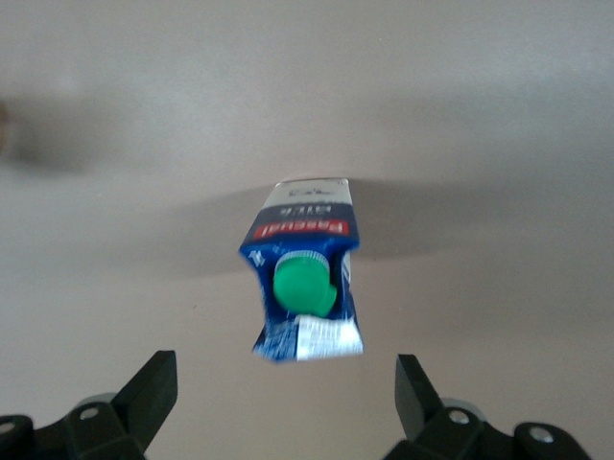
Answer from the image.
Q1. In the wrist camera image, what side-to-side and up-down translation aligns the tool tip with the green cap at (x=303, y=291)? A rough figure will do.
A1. Shift 1 centimeter right and 3 centimeters up.

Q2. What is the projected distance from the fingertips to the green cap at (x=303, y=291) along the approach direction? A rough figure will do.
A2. About 4 centimeters, forward only.

